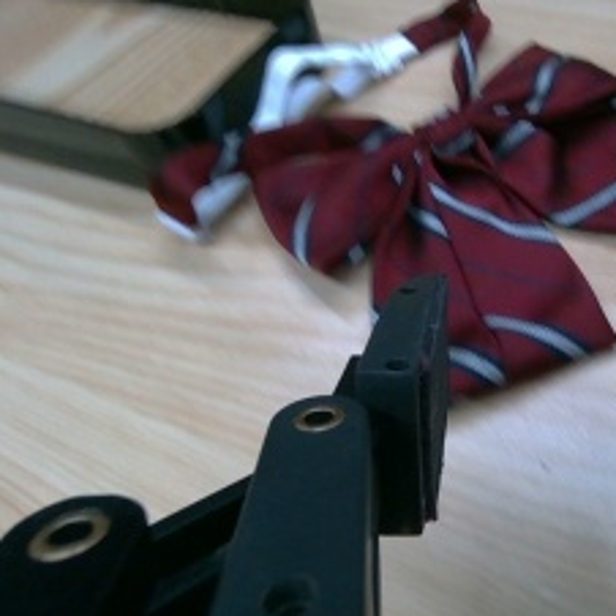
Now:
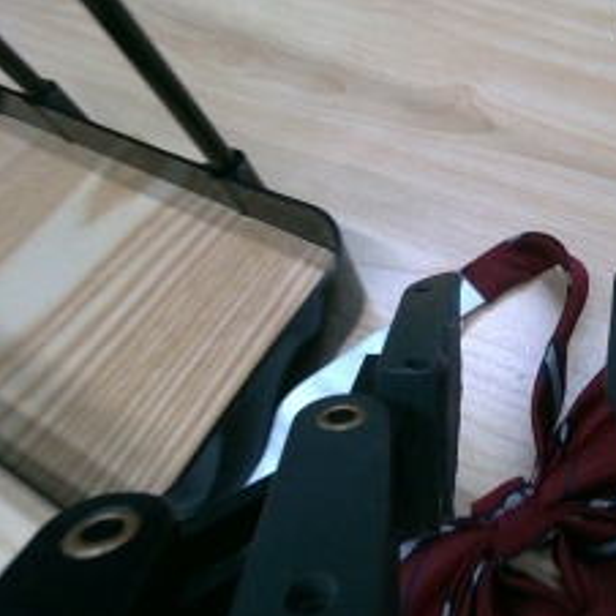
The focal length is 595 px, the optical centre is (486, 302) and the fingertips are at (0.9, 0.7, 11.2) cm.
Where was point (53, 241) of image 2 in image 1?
[73, 46]
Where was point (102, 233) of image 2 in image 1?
[116, 38]
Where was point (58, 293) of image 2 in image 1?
[82, 72]
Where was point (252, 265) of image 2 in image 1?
[239, 43]
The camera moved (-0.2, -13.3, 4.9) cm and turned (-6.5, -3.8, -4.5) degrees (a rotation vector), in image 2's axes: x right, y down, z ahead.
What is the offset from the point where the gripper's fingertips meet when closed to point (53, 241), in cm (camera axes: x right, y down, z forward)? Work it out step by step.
Same point in image 1: (73, 46)
Lens distortion: small
Corrected for the turn = (73, 46) rotated by (6.5, 3.8, 4.5) degrees = (131, -57)
Disparity in y = -57 - 241 = -298 px
Pixels from centre = -57 - 302 = -359 px
Depth = (focal length · move down - pixels from centre · move ahead) / disparity = (595 · (-13.3) - (-359) · 4.9) / (-298) = (-7913.5 - (-1759.1)) / (-298) = -6154.4 / (-298) = 20.7 cm
Right of the camera ≈ -15.3 cm
Down from the camera ≈ -2.1 cm
From the fingertips = (right, down, depth) - fingertips = (-15.3, -2.1, 20.7) - (0.9, 0.7, 11.2) = (-16.2, -2.8, 9.5) cm
Between the fingers? no
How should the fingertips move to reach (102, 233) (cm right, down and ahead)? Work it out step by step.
Same point in image 1: (116, 38)
Lens distortion: small
Corrected for the turn = (116, 38) rotated by (6.5, 3.8, 4.5) degrees = (173, -63)
Disparity in y = -63 - 233 = -296 px
Pixels from centre = -63 - 302 = -365 px
Depth = (focal length · move down - pixels from centre · move ahead) / disparity = (595 · (-13.3) - (-365) · 4.9) / (-296) = (-7913.5 - (-1788.5)) / (-296) = -6125 / (-296) = 20.7 cm
Right of the camera = (x - centre x) · depth / focal length = (102 - 486) · 20.7 / 595 = -13.4 cm
Down from the camera = (y - centre y) · depth / focal length = (233 - 302) · 20.7 / 595 = -2.4 cm
From the fingertips = (right, down, depth) - fingertips = (-13.4, -2.4, 20.7) - (0.9, 0.7, 11.2) = (-14.3, -3.1, 9.5) cm
Between the fingers? no
